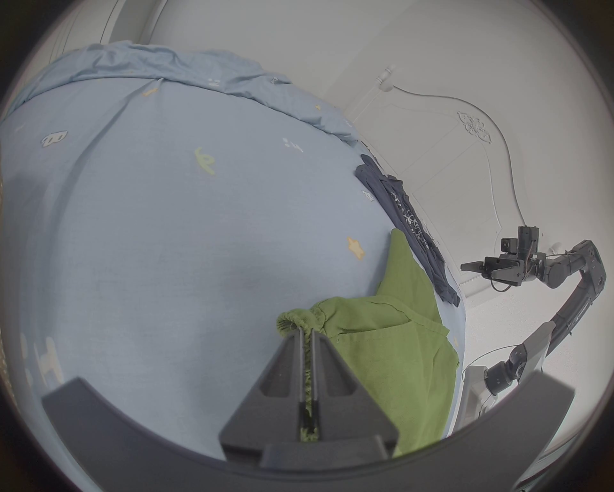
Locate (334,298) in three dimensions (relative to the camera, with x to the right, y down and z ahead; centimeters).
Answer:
(2.4, 4.5, 14.0)

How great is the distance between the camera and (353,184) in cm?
39.2

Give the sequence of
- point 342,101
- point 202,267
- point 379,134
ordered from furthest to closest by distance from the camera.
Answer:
point 342,101, point 379,134, point 202,267

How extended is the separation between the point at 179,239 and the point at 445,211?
97.1 cm

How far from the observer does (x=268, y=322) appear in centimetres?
11.6

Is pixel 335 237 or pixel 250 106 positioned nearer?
pixel 335 237

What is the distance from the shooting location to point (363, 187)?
0.42 meters

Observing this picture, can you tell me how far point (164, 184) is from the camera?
4.59 inches

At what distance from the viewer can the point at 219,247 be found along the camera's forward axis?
4.87 inches

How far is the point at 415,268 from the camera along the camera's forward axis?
28.0cm

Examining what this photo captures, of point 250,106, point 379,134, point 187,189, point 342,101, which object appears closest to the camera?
point 187,189

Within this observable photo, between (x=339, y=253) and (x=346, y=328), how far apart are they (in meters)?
0.10

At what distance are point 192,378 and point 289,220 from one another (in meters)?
0.17

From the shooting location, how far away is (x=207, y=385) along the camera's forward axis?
0.234 ft

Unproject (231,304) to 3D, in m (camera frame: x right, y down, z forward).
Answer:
(-0.053, 0.041, 0.107)

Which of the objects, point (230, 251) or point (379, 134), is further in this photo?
point (379, 134)

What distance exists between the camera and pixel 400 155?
80.1 centimetres

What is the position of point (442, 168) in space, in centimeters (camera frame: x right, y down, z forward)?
(67.8, -39.2, 64.1)

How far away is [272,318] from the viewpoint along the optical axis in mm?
120

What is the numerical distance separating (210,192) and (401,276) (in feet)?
0.91

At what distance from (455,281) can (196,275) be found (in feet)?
3.21

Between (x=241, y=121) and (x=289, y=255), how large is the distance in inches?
10.91

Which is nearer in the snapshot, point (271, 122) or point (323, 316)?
point (323, 316)
